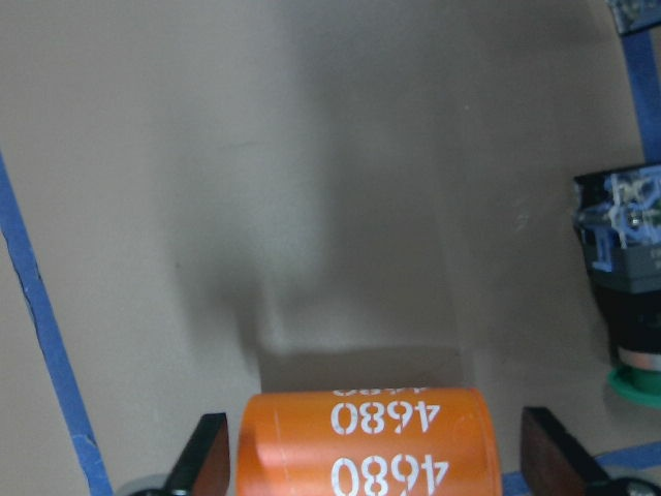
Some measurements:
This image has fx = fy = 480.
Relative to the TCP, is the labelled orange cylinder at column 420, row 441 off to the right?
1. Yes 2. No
1
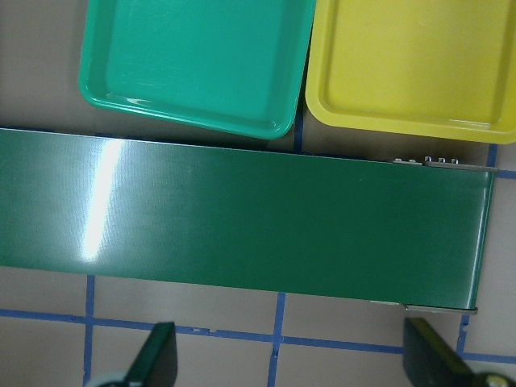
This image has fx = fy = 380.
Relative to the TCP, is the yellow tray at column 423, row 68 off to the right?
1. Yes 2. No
1
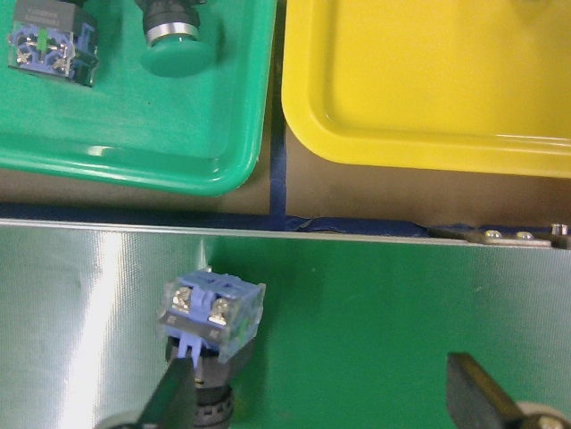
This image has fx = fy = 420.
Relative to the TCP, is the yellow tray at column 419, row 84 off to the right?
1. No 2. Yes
2
